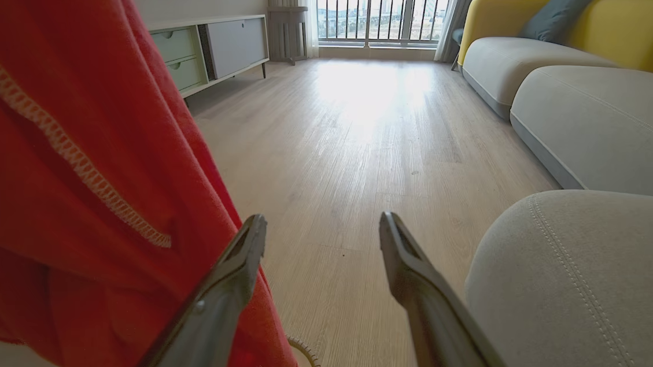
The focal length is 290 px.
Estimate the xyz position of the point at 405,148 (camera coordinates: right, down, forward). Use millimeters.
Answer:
(367, -161, 1331)

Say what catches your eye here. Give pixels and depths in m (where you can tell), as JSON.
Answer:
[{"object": "low sideboard", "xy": [211, 49], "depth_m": 1.689}, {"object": "seat", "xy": [586, 268], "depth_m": 0.304}, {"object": "hanging clothing", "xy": [65, 169]}]

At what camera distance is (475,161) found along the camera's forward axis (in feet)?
4.009

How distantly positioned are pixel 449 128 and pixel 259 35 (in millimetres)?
1705

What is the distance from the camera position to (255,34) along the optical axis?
7.314ft

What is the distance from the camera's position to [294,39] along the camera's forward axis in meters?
3.146

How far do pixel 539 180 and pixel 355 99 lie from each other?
1.233 metres

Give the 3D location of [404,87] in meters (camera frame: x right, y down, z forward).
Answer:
(0.615, -0.758, 2.241)

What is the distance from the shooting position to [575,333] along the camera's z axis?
0.884 ft

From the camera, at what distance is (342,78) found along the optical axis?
8.245 ft

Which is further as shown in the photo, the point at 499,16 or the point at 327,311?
the point at 499,16

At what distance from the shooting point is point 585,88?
0.943 metres

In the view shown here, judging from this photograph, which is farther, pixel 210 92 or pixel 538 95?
pixel 210 92

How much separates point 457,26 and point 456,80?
3.239 ft

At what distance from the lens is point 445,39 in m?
3.007

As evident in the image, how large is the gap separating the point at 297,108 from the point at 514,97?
1217mm

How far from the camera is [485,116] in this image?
1.662 meters

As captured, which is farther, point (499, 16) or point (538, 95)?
point (499, 16)
